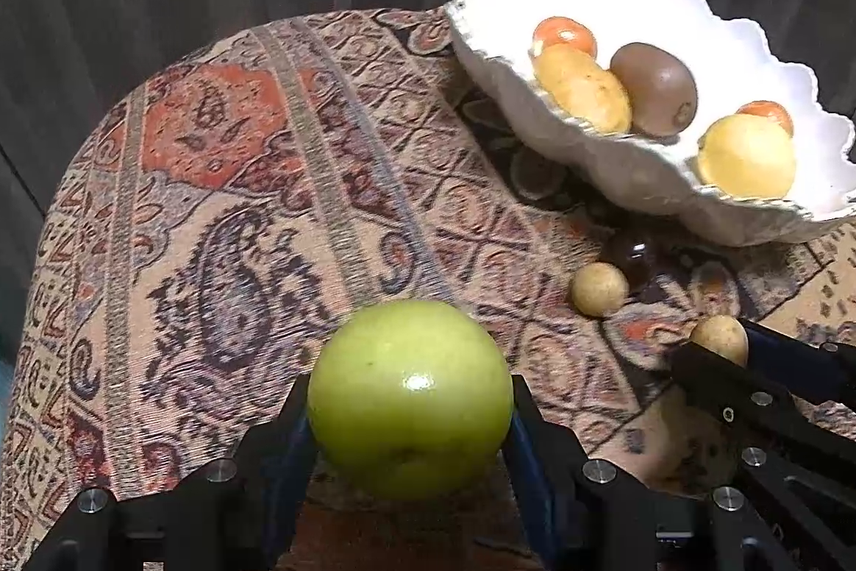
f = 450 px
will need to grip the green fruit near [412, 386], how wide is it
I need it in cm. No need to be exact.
Roughly 4 centimeters.
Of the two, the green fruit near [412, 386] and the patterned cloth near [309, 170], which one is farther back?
I'd go with the patterned cloth.
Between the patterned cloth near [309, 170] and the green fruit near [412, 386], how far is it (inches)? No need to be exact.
6 inches
